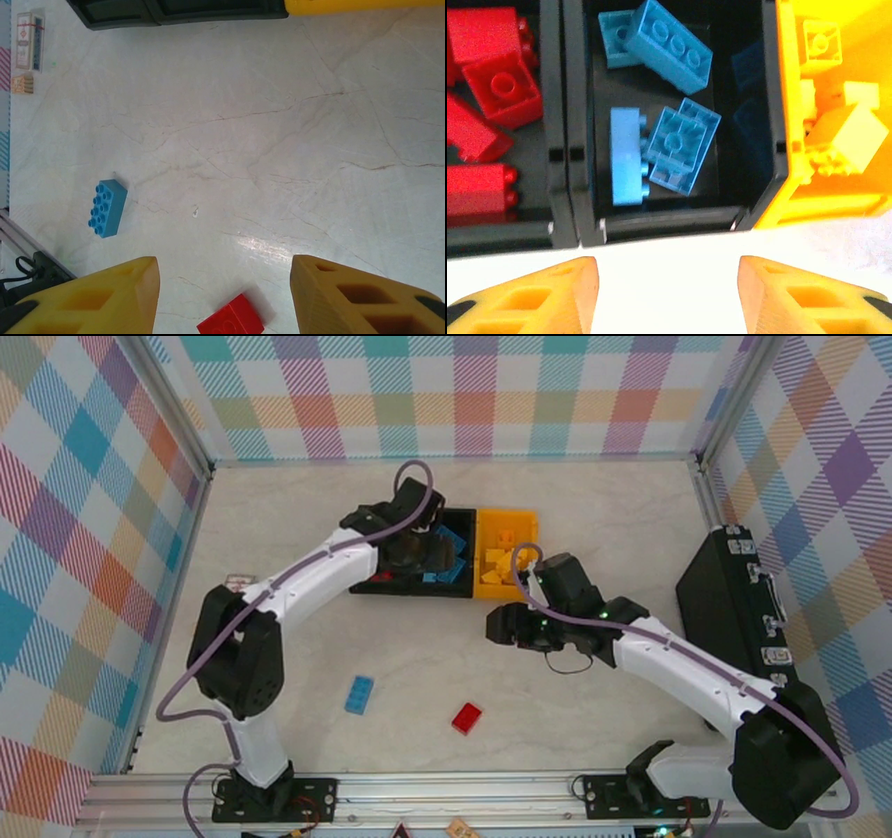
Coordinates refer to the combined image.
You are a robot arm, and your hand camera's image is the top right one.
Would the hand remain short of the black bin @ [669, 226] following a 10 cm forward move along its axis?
No.
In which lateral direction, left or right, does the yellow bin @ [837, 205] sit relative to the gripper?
For alignment with the yellow bin @ [837, 205], the direction of travel is right.
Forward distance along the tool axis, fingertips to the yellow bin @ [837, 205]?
The forward distance from the fingertips along the tool axis to the yellow bin @ [837, 205] is 10.8 cm.
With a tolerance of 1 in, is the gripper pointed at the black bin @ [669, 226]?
No.
